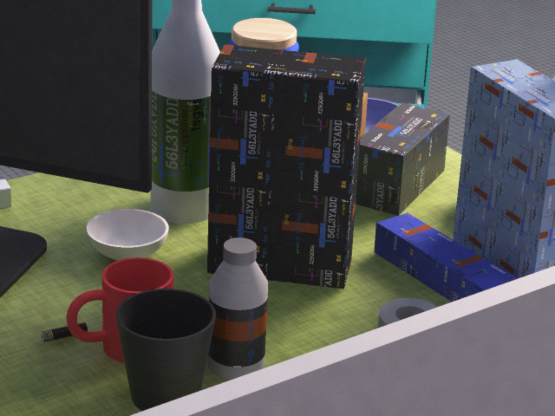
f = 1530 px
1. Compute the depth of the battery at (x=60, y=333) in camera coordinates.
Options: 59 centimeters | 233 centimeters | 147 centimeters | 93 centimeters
147 centimeters
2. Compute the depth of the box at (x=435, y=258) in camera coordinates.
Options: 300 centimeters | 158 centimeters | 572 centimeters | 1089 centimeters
158 centimeters
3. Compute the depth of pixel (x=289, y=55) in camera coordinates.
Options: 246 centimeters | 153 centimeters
153 centimeters
